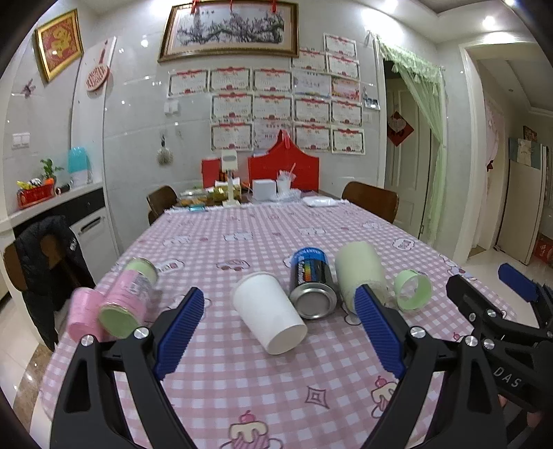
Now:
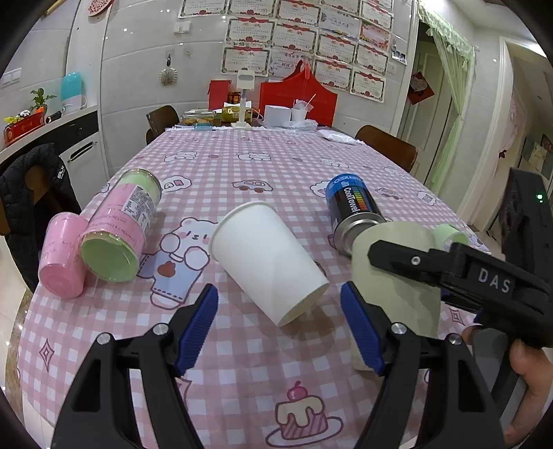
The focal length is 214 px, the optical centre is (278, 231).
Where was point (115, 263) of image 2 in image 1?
[124, 326]
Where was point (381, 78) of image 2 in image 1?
[359, 130]
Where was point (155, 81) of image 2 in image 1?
[153, 160]
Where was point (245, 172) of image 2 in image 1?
[229, 253]
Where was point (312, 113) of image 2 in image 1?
[297, 181]
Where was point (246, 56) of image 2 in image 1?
[231, 132]
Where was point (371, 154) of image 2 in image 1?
[352, 213]
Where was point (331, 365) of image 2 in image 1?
[277, 400]
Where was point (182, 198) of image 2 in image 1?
[176, 279]
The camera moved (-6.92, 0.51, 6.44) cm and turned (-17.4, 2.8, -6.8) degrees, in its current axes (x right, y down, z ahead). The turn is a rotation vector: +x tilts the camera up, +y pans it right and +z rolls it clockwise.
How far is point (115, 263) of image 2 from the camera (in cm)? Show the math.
Same point in image 1: (124, 326)
Lens distortion: too large to triangulate
Depth: about 15.1 cm
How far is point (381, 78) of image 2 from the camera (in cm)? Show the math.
Same point in image 1: (359, 130)
Lens distortion: too large to triangulate
Depth: about 107.5 cm
